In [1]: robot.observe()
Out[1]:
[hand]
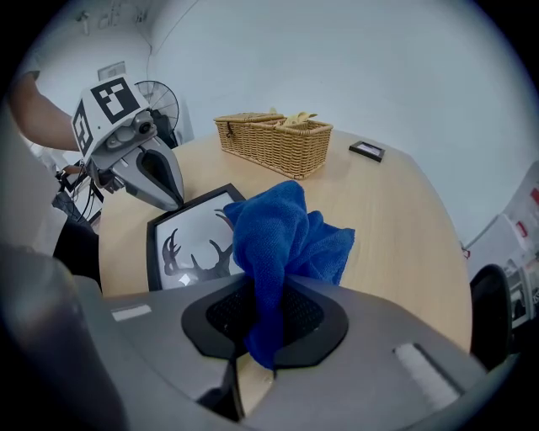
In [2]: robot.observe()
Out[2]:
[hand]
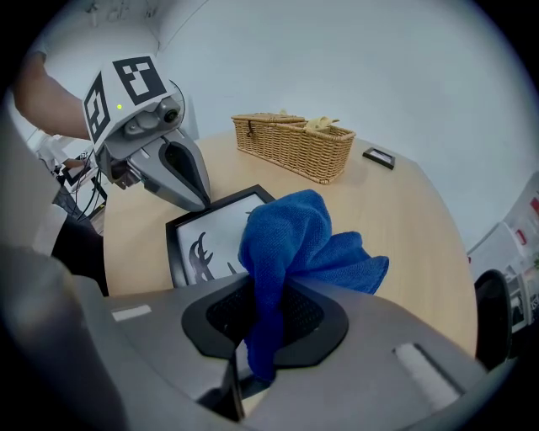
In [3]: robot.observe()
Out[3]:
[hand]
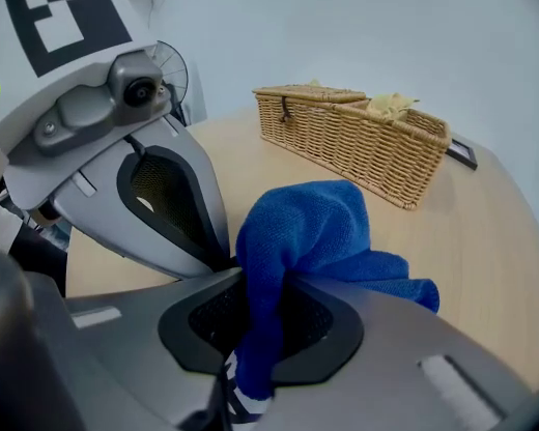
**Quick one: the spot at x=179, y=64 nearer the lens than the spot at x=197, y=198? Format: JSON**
{"estimate": false}

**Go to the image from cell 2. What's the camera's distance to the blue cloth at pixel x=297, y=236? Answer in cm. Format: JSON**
{"estimate_cm": 9.7}

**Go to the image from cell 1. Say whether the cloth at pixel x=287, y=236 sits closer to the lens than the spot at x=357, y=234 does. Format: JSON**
{"estimate": true}

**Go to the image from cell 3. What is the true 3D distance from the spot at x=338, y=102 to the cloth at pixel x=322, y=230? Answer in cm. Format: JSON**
{"estimate_cm": 17.0}

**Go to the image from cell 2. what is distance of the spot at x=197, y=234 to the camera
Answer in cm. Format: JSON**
{"estimate_cm": 14.3}

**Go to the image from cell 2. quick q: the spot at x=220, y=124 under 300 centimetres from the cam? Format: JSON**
{"estimate": true}

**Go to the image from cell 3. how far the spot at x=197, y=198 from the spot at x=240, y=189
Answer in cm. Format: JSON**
{"estimate_cm": 10.8}

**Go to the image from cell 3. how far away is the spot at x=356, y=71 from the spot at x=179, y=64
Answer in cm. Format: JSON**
{"estimate_cm": 182.3}

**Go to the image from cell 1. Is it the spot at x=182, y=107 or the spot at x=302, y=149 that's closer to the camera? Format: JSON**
{"estimate": "spot at x=302, y=149"}

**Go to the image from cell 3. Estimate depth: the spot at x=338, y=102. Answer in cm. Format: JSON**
{"estimate_cm": 15.7}

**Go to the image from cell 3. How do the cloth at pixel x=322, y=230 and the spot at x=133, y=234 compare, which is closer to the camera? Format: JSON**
{"estimate": "spot at x=133, y=234"}

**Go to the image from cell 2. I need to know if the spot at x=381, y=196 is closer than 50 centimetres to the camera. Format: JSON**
{"estimate": true}

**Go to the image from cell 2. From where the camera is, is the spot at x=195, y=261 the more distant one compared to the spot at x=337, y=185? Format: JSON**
{"estimate": false}

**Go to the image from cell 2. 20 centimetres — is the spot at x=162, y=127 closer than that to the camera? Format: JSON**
{"estimate": true}

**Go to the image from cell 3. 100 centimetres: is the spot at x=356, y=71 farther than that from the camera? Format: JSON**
{"estimate": false}

